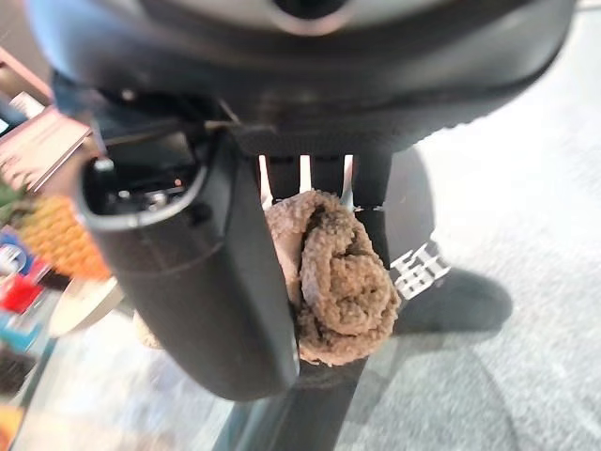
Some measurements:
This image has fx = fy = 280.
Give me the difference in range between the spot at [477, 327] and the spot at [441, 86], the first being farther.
~8.5 centimeters

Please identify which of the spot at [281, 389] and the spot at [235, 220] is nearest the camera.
the spot at [235, 220]

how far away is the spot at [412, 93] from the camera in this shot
~4.9 centimeters

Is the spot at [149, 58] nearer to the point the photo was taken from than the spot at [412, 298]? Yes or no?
yes

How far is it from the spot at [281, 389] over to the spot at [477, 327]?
~10.1 centimeters

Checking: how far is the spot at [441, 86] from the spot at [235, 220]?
~4.6 centimeters

